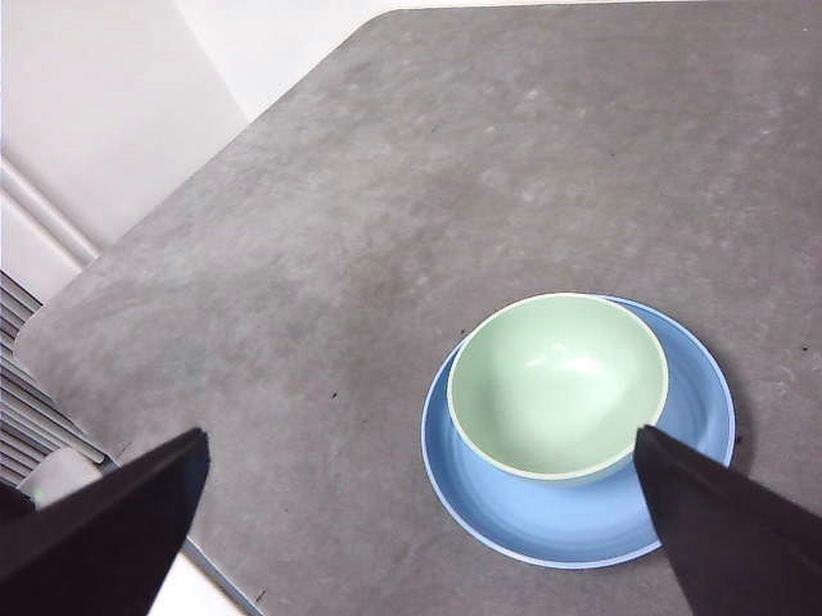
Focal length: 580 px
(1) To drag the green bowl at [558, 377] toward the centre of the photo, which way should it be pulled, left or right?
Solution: left
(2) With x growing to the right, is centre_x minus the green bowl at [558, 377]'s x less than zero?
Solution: yes
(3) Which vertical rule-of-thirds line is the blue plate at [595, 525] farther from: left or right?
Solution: left
